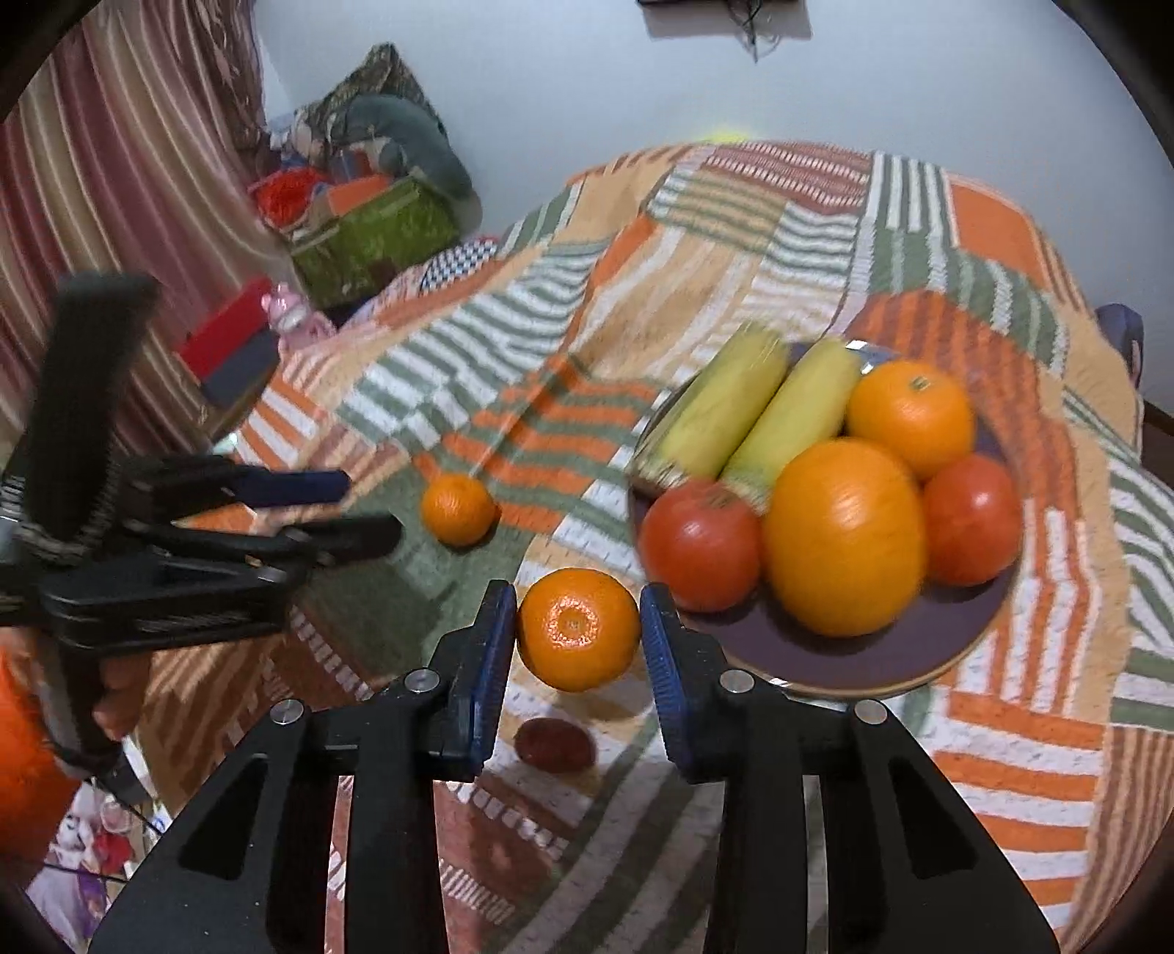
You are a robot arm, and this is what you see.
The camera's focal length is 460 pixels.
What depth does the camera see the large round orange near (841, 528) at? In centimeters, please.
11.7 centimeters
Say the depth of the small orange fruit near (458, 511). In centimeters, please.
21.4 centimeters
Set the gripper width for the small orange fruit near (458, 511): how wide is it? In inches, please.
1.5 inches
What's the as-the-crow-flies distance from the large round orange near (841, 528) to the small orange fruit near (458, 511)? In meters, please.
0.166 meters
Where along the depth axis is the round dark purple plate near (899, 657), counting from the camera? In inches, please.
4.8 inches
